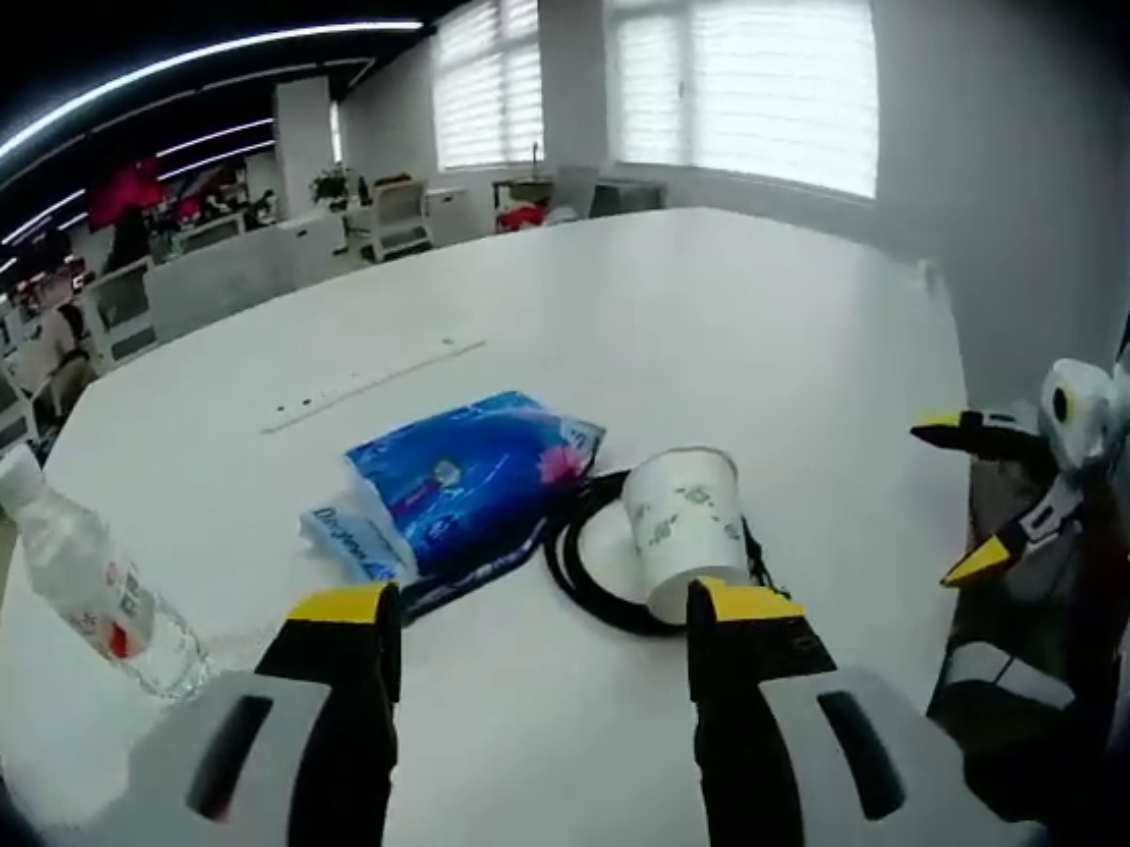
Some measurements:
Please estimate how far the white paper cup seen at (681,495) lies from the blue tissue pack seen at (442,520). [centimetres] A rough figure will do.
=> 14 centimetres.
